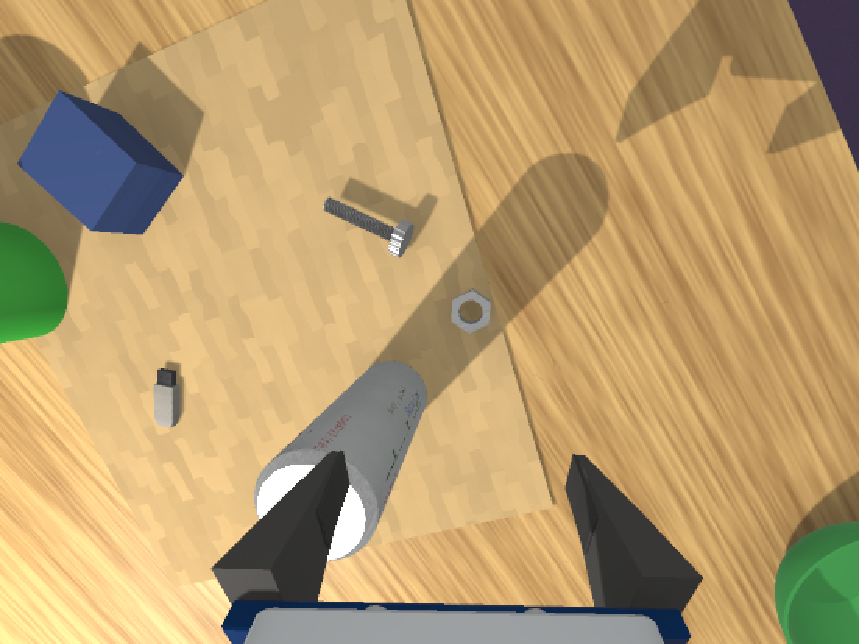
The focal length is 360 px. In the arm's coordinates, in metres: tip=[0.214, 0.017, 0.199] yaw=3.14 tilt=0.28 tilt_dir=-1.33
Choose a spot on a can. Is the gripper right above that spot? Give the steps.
Can: at (367, 445)
Going straight down, the gripper lands at: (472, 359)
Gap right in the image ≈ -0.042 m
Gap up in the image ≈ -0.008 m
Image right, in the arm's axes = (cos(yaw), sin(yaw)) = (cos(3.14), sin(3.14)) = (-1.000, 0.002)
Image up, in the arm's axes = (-sin(yaw), cos(yaw)) = (-0.002, -1.000)
Move = gap right × image right + gap up × image up = -0.042 × (-1.000, 0.002) + (-0.008) × (-0.002, -1.000) = (0.042, 0.008) m
Goal = tip + move = (0.214, 0.017) + (0.042, 0.008) = (0.256, 0.025) m
Distance to move = √(0.042² + 0.008²) = 0.043 m
Lined up (within 0.02 m)? 0.043 ≥ 0.02, so no
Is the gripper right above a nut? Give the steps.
Nut: at (471, 325)
Going straight down, the gripper lands at: (472, 359)
Gap right in the image ≈ -0.001 m
Gap up in the image ≈ 0.029 m
Image right, in the arm's axes = (cos(yaw), sin(yaw)) = (cos(3.14), sin(3.14)) = (-1.000, 0.002)
Image up, in the arm's axes = (-sin(yaw), cos(yaw)) = (-0.002, -1.000)
Move = gap right × image right + gap up × image up = -0.001 × (-1.000, 0.002) + 0.029 × (-0.002, -1.000) = (0.001, -0.029) m
Goal = tip + move = (0.214, 0.017) + (0.001, -0.029) = (0.215, -0.012) m
Distance to move = √(0.001² + (-0.029)²) = 0.029 m
Lined up (within 0.02 m)? 0.029 ≥ 0.02, so no
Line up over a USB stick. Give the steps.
USB stick: at (167, 398)
Going straight down, the gripper lands at: (472, 359)
Gap right in the image ≈ -0.240 m
Gap up in the image ≈ -0.037 m
Image right, in the arm's axes = (cos(yaw), sin(yaw)) = (cos(3.14), sin(3.14)) = (-1.000, 0.002)
Image up, in the arm's axes = (-sin(yaw), cos(yaw)) = (-0.002, -1.000)
Move = gap right × image right + gap up × image up = -0.240 × (-1.000, 0.002) + (-0.037) × (-0.002, -1.000) = (0.240, 0.037) m
Goal = tip + move = (0.214, 0.017) + (0.240, 0.037) = (0.454, 0.054) m
Distance to move = √(0.240² + 0.037²) = 0.243 m
Lined up to begin with (within 0.02 m)? 0.243 ≥ 0.02, so no
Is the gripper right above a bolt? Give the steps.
Bolt: at (374, 226)
Going straight down, the gripper lands at: (472, 359)
Gap right in the image ≈ -0.065 m
Gap up in the image ≈ 0.092 m
Image right, in the arm's axes = (cos(yaw), sin(yaw)) = (cos(3.14), sin(3.14)) = (-1.000, 0.002)
Image up, in the arm's axes = (-sin(yaw), cos(yaw)) = (-0.002, -1.000)
Move = gap right × image right + gap up × image up = -0.065 × (-1.000, 0.002) + 0.092 × (-0.002, -1.000) = (0.065, -0.092) m
Goal = tip + move = (0.214, 0.017) + (0.065, -0.092) = (0.279, -0.075) m
Distance to move = √(0.065² + (-0.092)²) = 0.113 m
Lined up (within 0.02 m)? 0.113 ≥ 0.02, so no
